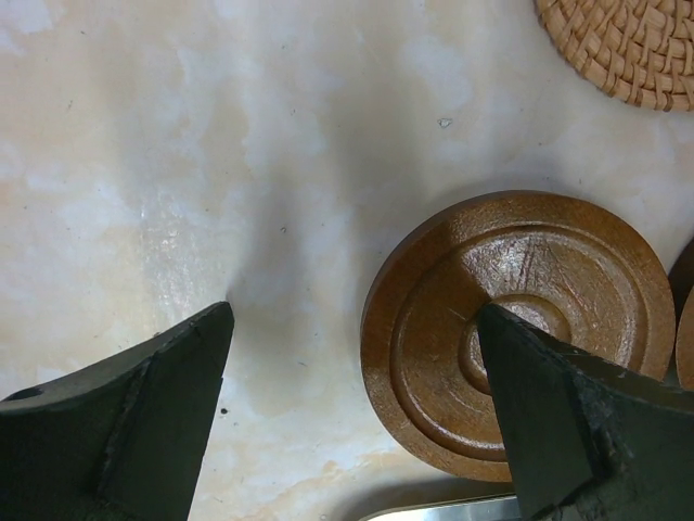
Distance from the end of the fingers to the brown coaster at (434, 326), please. (Unit: centimeters) No need to be exact.

3

